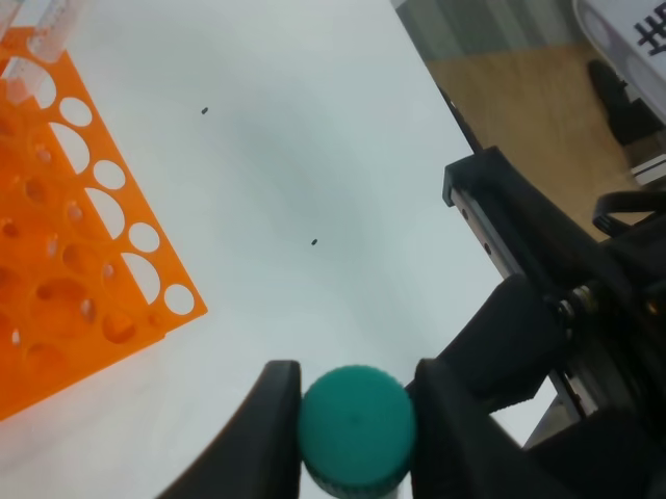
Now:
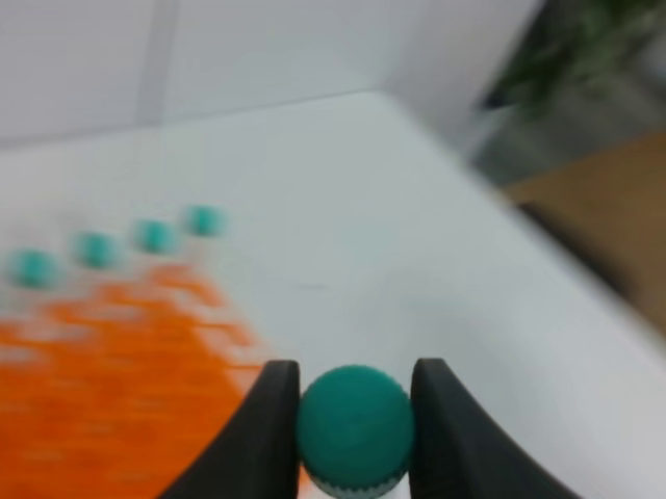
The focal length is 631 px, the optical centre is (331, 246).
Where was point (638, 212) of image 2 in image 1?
[521, 119]
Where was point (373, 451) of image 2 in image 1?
moved
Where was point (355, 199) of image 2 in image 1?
[292, 23]
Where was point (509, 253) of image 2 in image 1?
[441, 128]
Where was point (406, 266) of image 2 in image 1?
[339, 119]
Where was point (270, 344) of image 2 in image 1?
[174, 177]
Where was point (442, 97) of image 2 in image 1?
out of view
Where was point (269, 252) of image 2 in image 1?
[183, 61]
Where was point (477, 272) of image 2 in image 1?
[408, 143]
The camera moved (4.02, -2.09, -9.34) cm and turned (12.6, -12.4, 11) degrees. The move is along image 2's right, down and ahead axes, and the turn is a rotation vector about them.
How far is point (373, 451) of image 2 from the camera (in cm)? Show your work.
In image 1: it moved, so can't triangulate
Estimated depth ≈ 10.0 cm
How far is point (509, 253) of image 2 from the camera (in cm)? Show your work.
In image 1: (441, 128)
Lens distortion: small
Corrected for the turn = (441, 128) rotated by (-12.6, 12.4, -11) degrees = (573, 232)
Shift in x = 573 − 509 = 64 px
Pixels from centre = 573 − 331 = 242 px
Depth = (focal length × move right − pixels from centre × move ahead) ÷ shift = (631 × 4.02 − 242 × (-9.34)) ÷ 64 = (2536.62 − (-2260.28)) ÷ 64 = 4796.9 ÷ 64 = 75.0 cm
